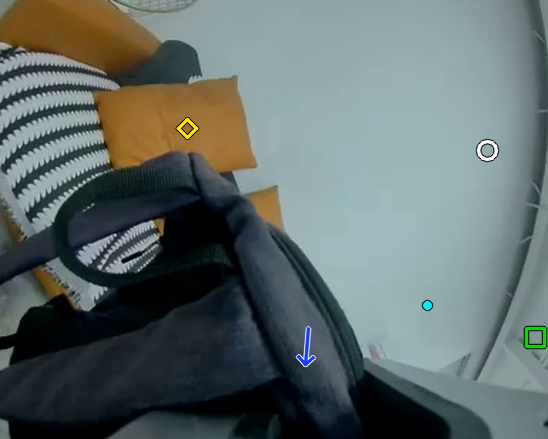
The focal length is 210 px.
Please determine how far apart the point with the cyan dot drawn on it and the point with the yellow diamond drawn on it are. I'd say 1813 mm.
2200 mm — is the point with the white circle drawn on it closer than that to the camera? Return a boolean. true
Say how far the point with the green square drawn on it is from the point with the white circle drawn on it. Best guess: 2064 mm.
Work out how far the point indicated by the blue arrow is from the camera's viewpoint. It's 58 mm away.
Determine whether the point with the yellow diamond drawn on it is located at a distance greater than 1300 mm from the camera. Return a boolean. false
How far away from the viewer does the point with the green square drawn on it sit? Somewhere near 884 mm.
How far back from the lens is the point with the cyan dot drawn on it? It's roughly 1267 mm from the lens.
